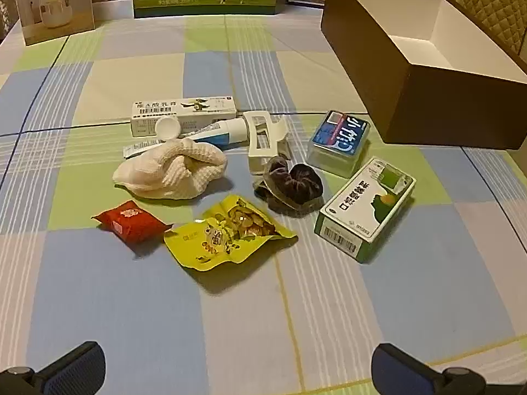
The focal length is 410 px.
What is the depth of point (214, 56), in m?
0.58
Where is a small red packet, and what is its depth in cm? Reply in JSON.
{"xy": [131, 222], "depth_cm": 34.7}
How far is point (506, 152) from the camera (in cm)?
49.7
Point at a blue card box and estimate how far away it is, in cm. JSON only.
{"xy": [339, 142], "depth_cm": 42.6}
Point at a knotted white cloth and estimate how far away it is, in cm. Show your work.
Position in the image: (171, 169)
Opposite edges: (168, 200), (170, 138)
Apparent size = sqrt((170 - 168)^2 + (200 - 138)^2) = 62 px
Physical size: about 6.0 cm
Depth = focal length * physical size / apparent size = 410 * 6.0 / 62 = 39.7 cm
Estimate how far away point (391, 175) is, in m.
0.40
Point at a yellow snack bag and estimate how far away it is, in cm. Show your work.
Position in the image: (229, 240)
Opposite edges: (175, 260), (264, 213)
Apparent size = sqrt((264 - 175)^2 + (260 - 213)^2) = 101 px
Physical size: about 9.4 cm
Depth = focal length * physical size / apparent size = 410 * 9.4 / 101 = 38.2 cm
